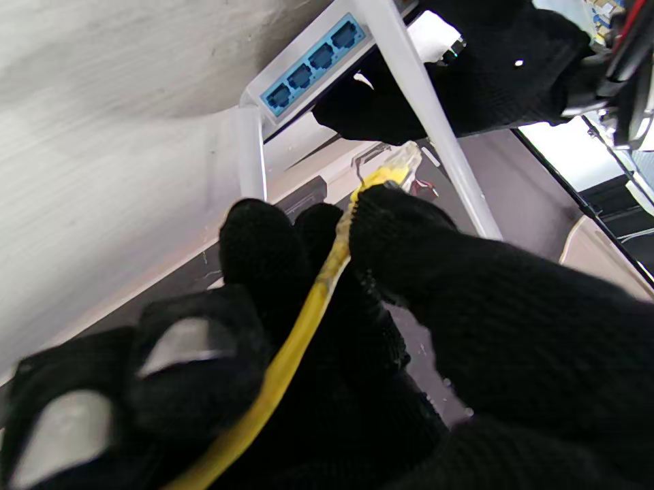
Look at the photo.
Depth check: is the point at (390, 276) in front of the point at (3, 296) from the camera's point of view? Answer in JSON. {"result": true}
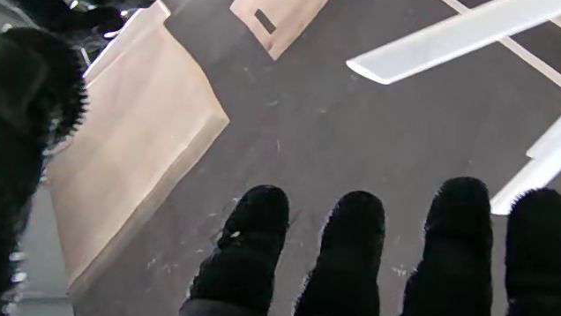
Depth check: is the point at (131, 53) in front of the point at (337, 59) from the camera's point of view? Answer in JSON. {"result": false}
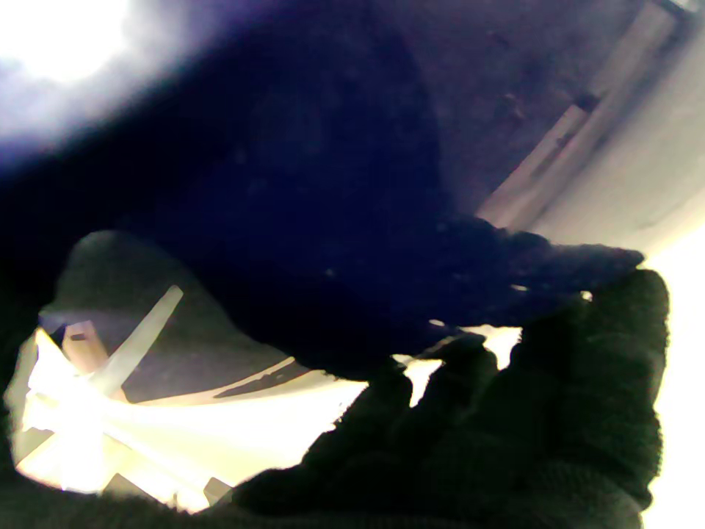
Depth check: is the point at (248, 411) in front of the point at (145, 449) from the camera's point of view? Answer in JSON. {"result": true}
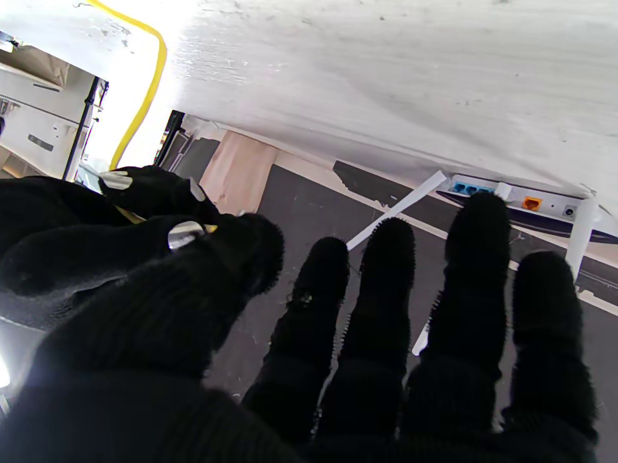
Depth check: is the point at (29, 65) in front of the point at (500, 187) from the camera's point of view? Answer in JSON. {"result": false}
